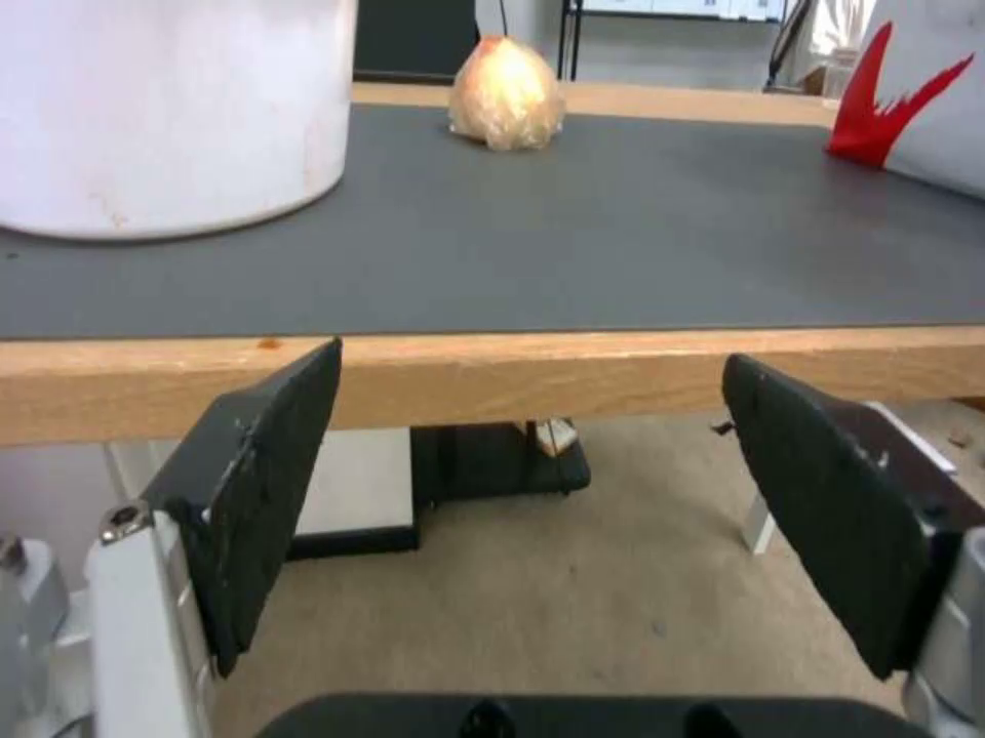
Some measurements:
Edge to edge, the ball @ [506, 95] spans 9.3 centimeters.
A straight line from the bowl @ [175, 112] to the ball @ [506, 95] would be 23.6 centimeters long.
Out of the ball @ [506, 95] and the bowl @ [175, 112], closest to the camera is the bowl.
